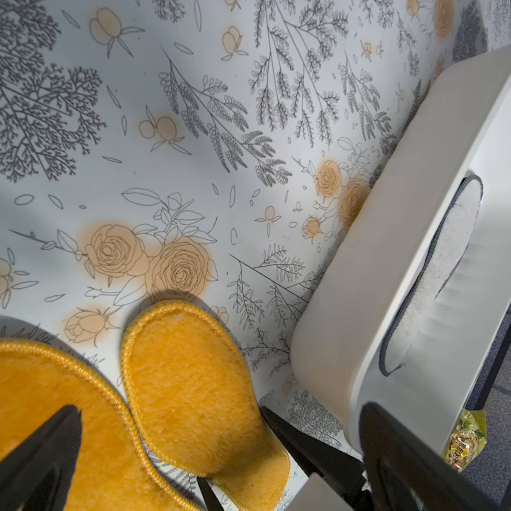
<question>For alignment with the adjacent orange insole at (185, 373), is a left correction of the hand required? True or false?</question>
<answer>true</answer>
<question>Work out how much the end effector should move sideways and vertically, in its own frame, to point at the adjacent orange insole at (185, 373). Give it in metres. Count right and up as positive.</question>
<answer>(-0.020, -0.060)</answer>
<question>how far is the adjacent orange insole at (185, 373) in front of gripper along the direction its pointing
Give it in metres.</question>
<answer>0.070</answer>
